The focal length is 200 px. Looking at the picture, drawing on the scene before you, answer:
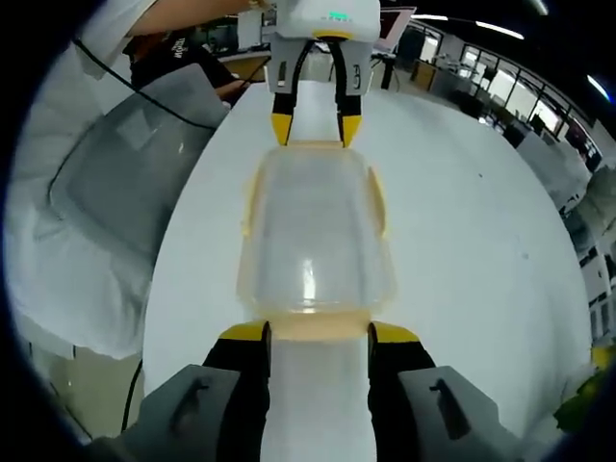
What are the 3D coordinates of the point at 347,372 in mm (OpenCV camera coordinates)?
(30, 127, 153)

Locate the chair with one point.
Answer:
(125, 173)

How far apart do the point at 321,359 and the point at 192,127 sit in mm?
466

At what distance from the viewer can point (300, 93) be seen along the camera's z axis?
484 mm

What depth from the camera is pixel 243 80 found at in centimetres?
71.1

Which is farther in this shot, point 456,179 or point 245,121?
point 245,121

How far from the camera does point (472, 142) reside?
44.8 centimetres

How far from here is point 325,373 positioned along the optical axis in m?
0.152

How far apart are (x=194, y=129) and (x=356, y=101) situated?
35.8 cm

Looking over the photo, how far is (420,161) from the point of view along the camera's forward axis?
0.333 meters

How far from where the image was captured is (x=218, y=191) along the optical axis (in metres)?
0.261

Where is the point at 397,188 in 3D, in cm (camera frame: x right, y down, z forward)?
(12.4, -6.9, 28.4)

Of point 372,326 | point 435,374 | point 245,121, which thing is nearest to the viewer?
point 435,374

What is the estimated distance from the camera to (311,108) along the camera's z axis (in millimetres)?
423

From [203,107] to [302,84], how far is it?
0.361 meters

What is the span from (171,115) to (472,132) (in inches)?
35.54

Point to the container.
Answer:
[314, 237]

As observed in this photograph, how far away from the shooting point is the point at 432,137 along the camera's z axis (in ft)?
1.334

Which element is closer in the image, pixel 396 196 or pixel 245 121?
pixel 396 196
